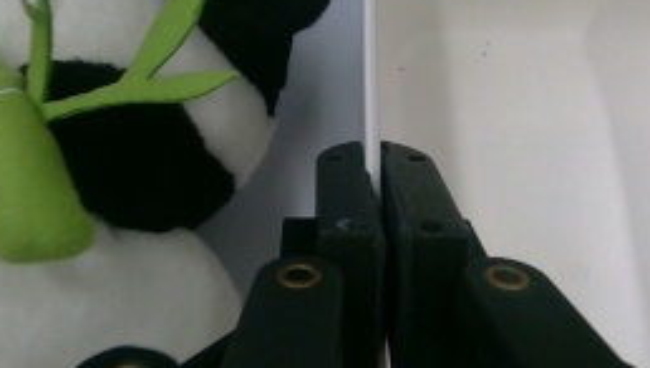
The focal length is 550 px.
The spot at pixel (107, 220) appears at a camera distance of 5.8 inches.
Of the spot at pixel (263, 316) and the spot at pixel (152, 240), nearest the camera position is the spot at pixel (263, 316).
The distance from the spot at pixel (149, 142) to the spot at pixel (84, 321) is 1.9 inches.
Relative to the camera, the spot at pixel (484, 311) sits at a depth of 2.6 inches.
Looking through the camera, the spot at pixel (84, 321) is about 5.2 inches away.
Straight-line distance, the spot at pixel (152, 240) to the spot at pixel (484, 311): 4.5 inches.
